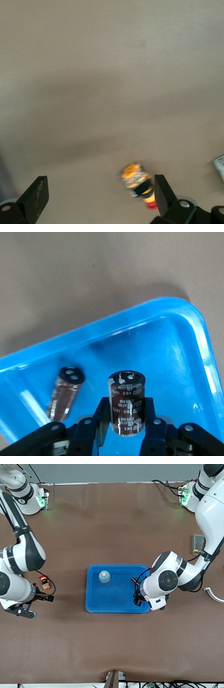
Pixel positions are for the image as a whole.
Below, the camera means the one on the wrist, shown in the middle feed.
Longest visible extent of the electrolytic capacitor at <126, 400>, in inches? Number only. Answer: 2.1
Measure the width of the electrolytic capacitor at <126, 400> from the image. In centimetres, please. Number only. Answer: 2.7
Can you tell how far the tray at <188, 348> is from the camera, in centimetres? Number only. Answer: 18.4
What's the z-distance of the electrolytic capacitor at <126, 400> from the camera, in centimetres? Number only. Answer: 13.7
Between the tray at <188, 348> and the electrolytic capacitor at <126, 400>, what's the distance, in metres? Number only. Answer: 0.085
